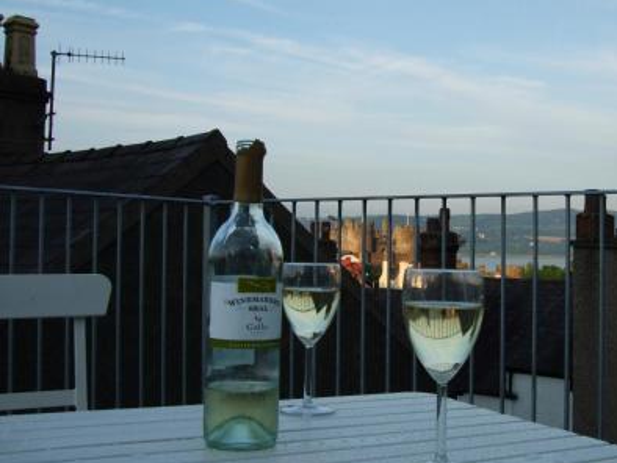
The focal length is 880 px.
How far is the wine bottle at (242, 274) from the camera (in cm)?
108.9
